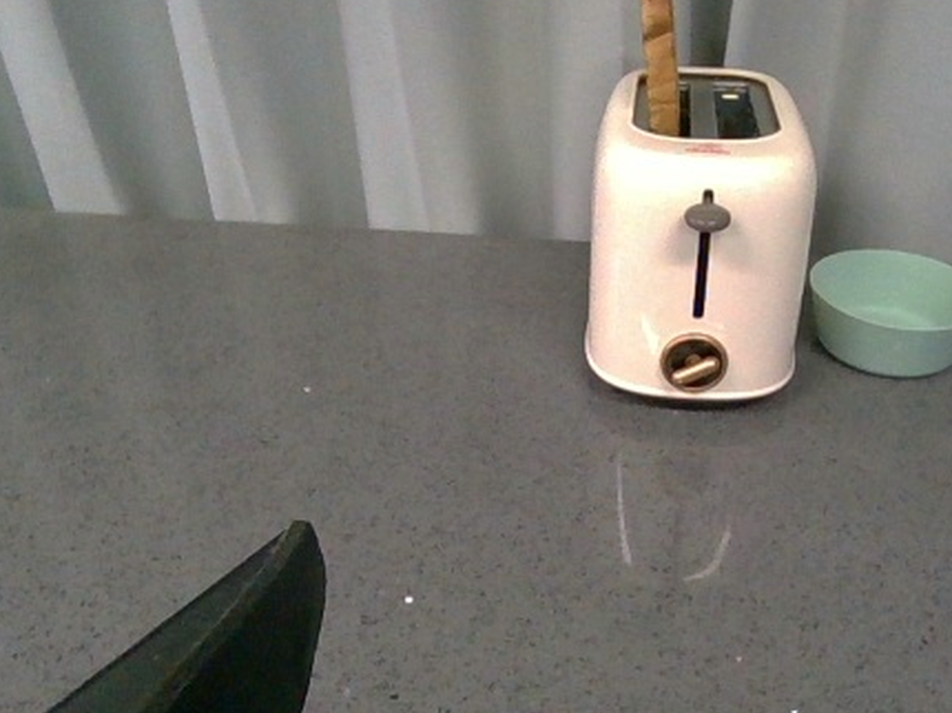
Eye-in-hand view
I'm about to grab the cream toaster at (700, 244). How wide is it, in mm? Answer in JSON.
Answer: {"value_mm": 124}
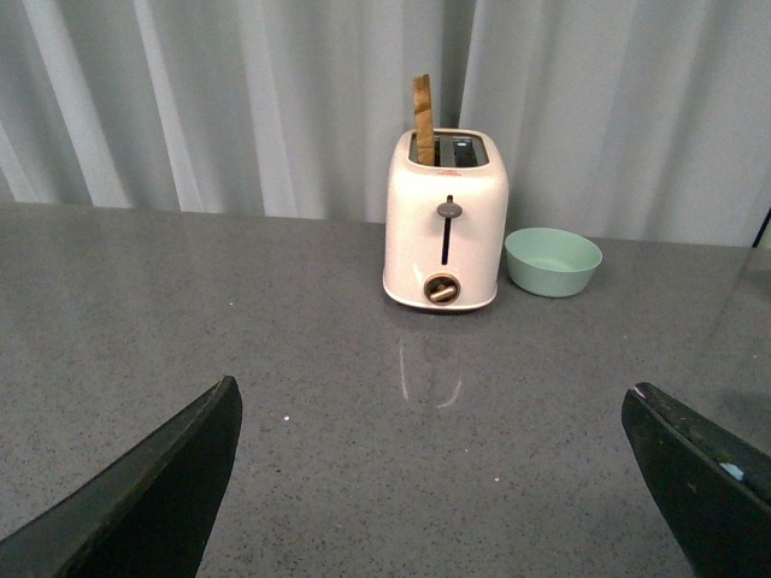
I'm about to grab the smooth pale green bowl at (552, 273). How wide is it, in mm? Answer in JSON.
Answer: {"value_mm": 114}
